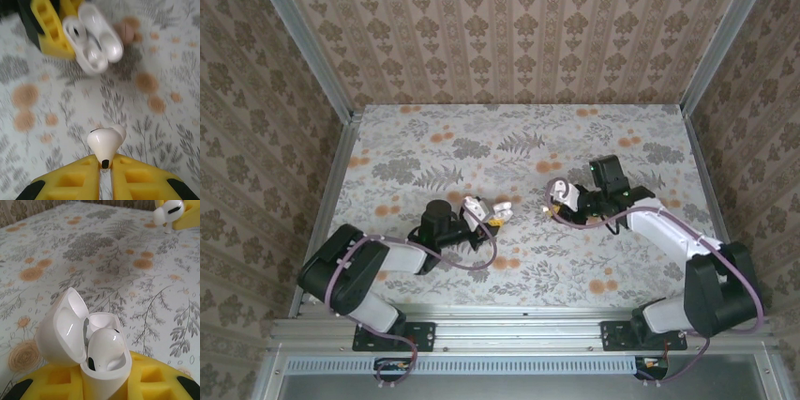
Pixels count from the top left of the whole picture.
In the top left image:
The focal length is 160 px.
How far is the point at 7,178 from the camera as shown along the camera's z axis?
0.198 m

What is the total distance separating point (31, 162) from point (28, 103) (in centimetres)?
8.3

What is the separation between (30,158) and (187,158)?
212 mm

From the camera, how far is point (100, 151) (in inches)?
3.05

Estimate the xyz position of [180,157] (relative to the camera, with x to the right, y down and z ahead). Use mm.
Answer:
(112, 80, 222)

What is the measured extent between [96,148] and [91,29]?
11.9 cm

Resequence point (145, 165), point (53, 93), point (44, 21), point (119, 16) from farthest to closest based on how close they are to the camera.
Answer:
point (119, 16), point (53, 93), point (44, 21), point (145, 165)

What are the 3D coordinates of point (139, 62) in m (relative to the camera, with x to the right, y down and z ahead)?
(0.070, -0.068, 0.292)

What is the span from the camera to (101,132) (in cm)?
7.8

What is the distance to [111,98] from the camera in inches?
10.08

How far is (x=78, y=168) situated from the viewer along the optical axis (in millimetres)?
73

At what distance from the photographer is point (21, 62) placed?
0.274 metres

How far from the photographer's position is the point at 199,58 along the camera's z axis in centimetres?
30.6

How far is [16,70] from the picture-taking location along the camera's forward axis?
10.51 inches

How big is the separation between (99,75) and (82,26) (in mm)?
126

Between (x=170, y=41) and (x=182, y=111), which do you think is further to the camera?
(x=170, y=41)

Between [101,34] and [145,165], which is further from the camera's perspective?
[101,34]
